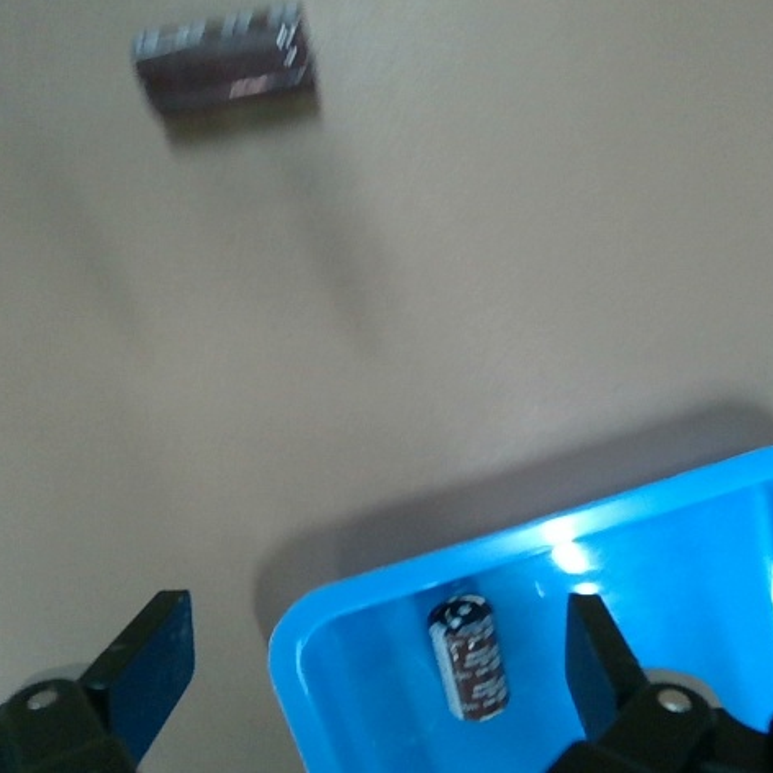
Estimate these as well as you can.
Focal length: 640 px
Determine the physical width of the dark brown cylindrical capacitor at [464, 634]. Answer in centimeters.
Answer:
2.7 cm
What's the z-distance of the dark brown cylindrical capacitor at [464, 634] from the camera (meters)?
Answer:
0.271 m
